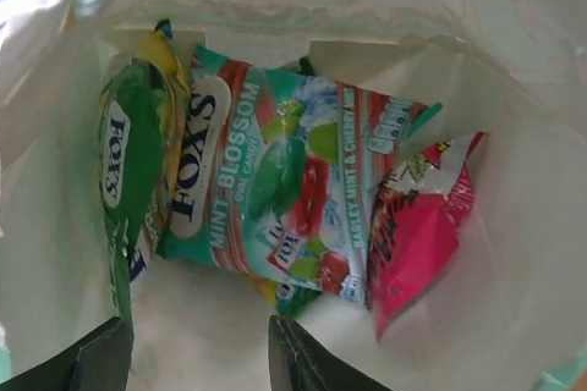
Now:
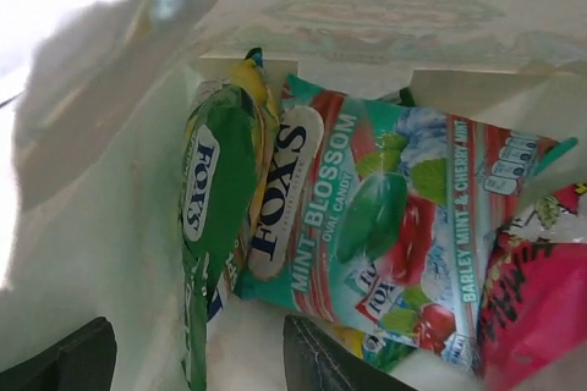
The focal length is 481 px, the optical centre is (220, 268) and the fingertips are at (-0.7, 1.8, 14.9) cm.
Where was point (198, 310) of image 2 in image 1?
[121, 270]
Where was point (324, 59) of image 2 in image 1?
[229, 30]
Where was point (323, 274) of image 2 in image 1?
[237, 231]
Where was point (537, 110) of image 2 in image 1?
[414, 77]
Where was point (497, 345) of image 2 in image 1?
[378, 282]
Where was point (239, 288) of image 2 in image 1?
[162, 249]
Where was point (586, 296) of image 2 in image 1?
[438, 237]
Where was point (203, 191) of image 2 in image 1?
[118, 161]
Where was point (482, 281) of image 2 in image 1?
[368, 229]
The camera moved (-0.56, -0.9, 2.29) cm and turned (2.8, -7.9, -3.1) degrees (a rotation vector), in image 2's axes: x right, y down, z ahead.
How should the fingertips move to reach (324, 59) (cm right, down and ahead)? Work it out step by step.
Match in image 1: (229, 30)
Lens distortion: small, but the point shifts too little to triangulate reliably
Estimated depth ≈ 25.2 cm
Right of the camera = (x - centre x) · depth / focal length = (324 - 220) · 25.2 / 481 = 5.4 cm
Down from the camera = (y - centre y) · depth / focal length = (59 - 268) · 25.2 / 481 = -10.9 cm
Offset = (right, down, depth) - fingertips = (5.4, -10.9, 25.2) - (-0.7, 1.8, 14.9) = (6.1, -12.7, 10.3) cm
Between the fingers? no
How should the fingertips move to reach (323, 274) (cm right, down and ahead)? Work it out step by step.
Match in image 1: (237, 231)
Lens distortion: small
Without the rotation = (237, 231) rotated by (-2.8, 7.9, 3.1) degrees = (305, 257)
Disparity in x = 305 - 323 = -18 px
Pixels from centre = 305 - 220 = 85 px
Depth = (focal length · move right - pixels from centre · move ahead) / disparity = (481 · (-0.56) - 85 · 2.29) / (-18) = (-269.36 - 194.65) / (-18) = -464.01 / (-18) = 25.8 cm
Right of the camera = (x - centre x) · depth / focal length = (323 - 220) · 25.8 / 481 = 5.5 cm
Down from the camera = (y - centre y) · depth / focal length = (274 - 268) · 25.8 / 481 = 0.3 cm
Offset = (right, down, depth) - fingertips = (5.5, 0.3, 25.8) - (-0.7, 1.8, 14.9) = (6.2, -1.5, 10.9) cm
Between the fingers? no
